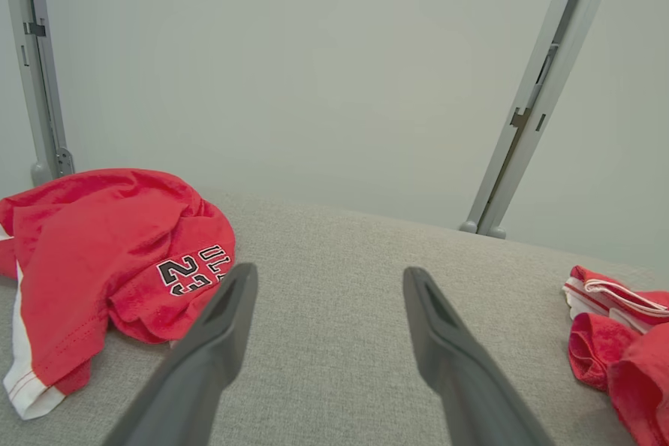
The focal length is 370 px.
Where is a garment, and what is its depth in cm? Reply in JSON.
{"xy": [109, 241], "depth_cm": 26.3}
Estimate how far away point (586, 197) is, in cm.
79.6
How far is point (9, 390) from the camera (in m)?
0.189
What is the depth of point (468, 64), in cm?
69.7
